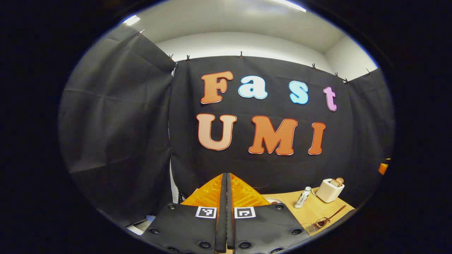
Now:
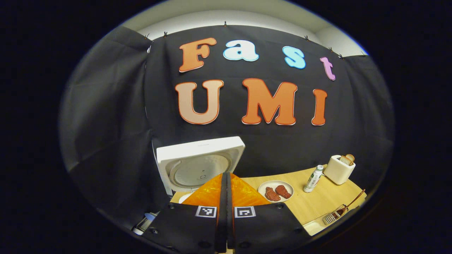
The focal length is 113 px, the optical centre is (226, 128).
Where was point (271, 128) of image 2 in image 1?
[272, 157]
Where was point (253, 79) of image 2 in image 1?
[260, 117]
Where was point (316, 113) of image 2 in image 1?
[314, 144]
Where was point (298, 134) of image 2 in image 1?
[295, 162]
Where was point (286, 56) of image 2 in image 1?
[291, 92]
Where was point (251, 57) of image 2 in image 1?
[261, 95]
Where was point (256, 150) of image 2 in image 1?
[258, 174]
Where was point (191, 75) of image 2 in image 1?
[211, 107]
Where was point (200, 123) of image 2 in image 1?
[214, 149]
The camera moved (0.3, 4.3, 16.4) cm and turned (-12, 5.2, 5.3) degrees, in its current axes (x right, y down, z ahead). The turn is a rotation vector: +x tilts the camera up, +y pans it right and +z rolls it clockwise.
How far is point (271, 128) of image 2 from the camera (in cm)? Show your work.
Match in image 1: (272, 157)
Lens distortion: too large to triangulate
Depth by eye ≈ 63.3 cm
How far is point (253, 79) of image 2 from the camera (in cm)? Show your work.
Match in image 1: (260, 117)
Lens distortion: too large to triangulate
Depth by eye ≈ 56.9 cm
